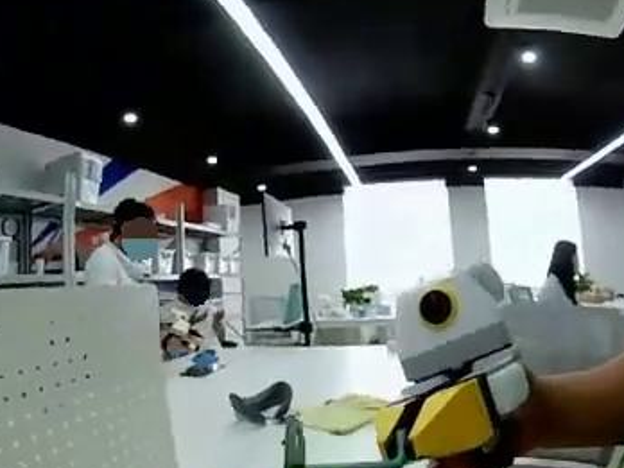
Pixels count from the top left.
Looking at this photo, what's the depth of the yellow-green sheet at (338,415)?
(1) 0.89 m
(2) 0.55 m
Answer: (1) 0.89 m
Looking at this photo, what's the depth of the spot at (594,212)?
(1) 1.52 m
(2) 9.19 m
(3) 2.77 m
(4) 5.05 m
Answer: (4) 5.05 m
Looking at this photo, what's the depth of the spot at (303,90)?
(1) 1.02 m
(2) 1.69 m
(3) 2.81 m
Answer: (3) 2.81 m
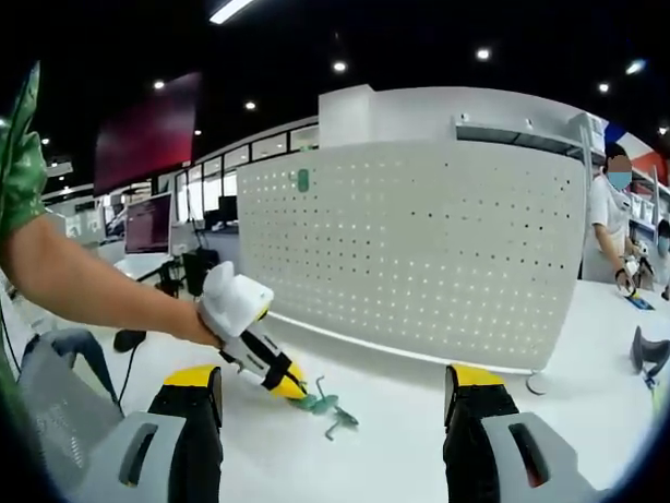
Looking at this photo, what's the depth of the white pegboard at (417,253)?
(1) 0.72 m
(2) 0.08 m
(3) 0.17 m
(4) 0.35 m
Answer: (4) 0.35 m
Looking at this photo, what's the depth of the small green plate at (303,180)?
(1) 0.60 m
(2) 0.42 m
Answer: (2) 0.42 m
Looking at this photo, what's the depth of the spot at (528,222)?
(1) 0.24 m
(2) 0.78 m
(3) 0.53 m
(4) 0.36 m
Answer: (1) 0.24 m
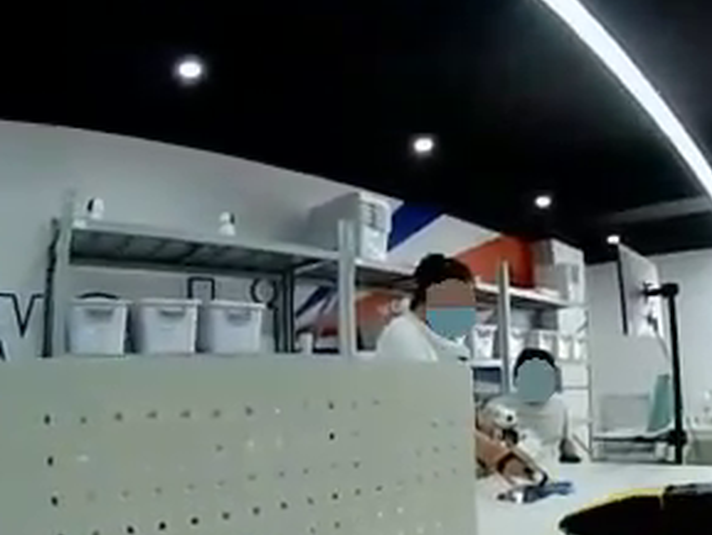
Looking at this photo, what's the depth of the spot at (33,131)?
(1) 1.13 m
(2) 2.46 m
Answer: (2) 2.46 m
Looking at this photo, what's the depth of the spot at (119,457)?
(1) 0.67 m
(2) 1.44 m
(3) 0.31 m
Answer: (3) 0.31 m
Looking at this photo, what's the depth of the masked person at (437,319)?
(1) 1.82 m
(2) 0.68 m
(3) 1.11 m
(4) 0.42 m
Answer: (1) 1.82 m
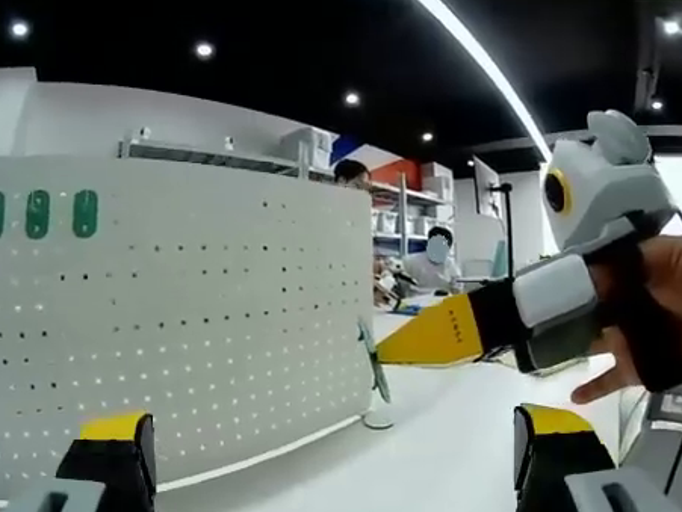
Looking at this photo, what's the depth of the spot at (215,136)?
(1) 5.00 m
(2) 2.78 m
Answer: (2) 2.78 m
Looking at this photo, what's the depth of the white pegboard at (141,304)?
(1) 0.04 m
(2) 0.15 m
(3) 0.27 m
(4) 0.08 m
Answer: (3) 0.27 m
Looking at this photo, what's the depth of the spot at (564,323)?
(1) 0.22 m
(2) 0.02 m
(3) 0.11 m
(4) 0.05 m
Answer: (3) 0.11 m
